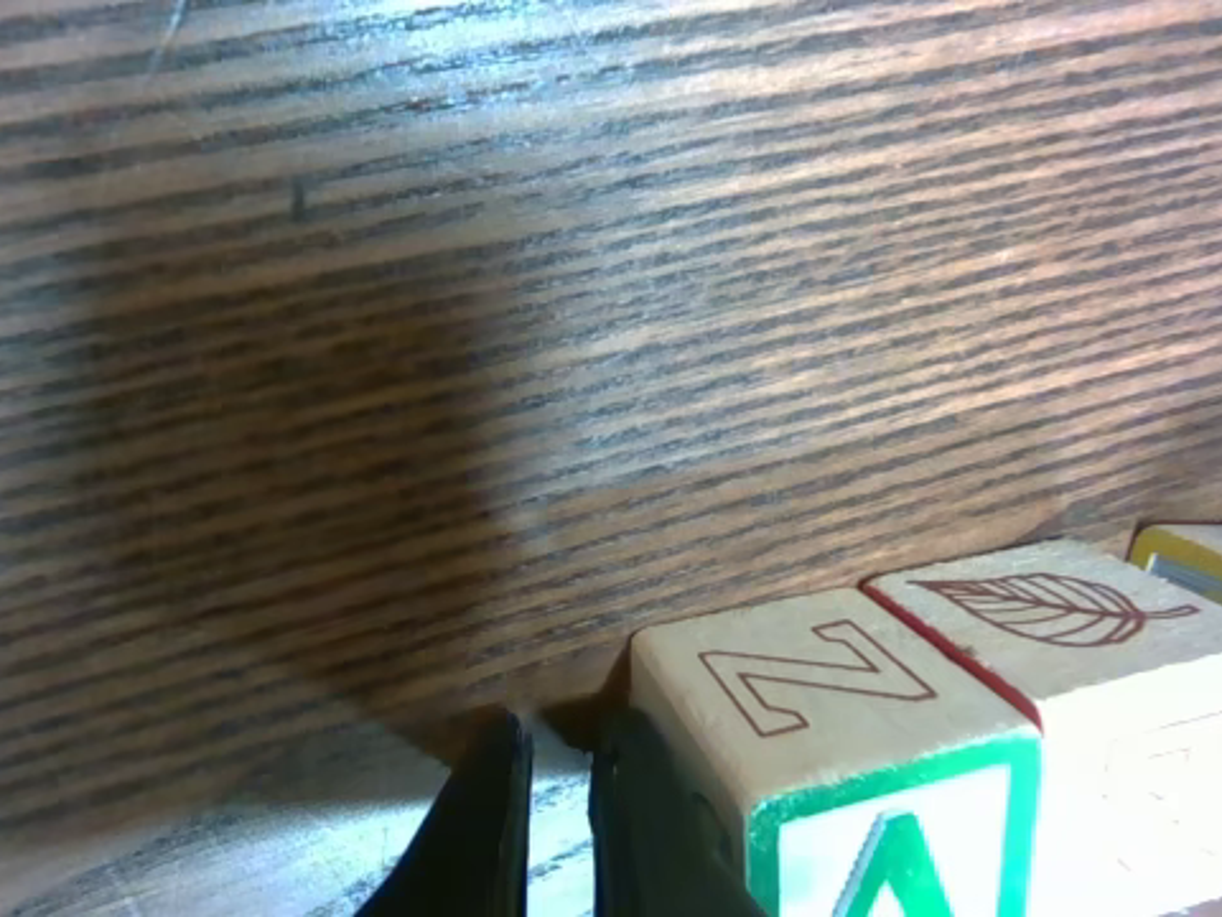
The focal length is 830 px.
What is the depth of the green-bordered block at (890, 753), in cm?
7.4
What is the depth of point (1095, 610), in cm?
8.8
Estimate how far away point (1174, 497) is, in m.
0.110
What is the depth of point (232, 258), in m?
0.075
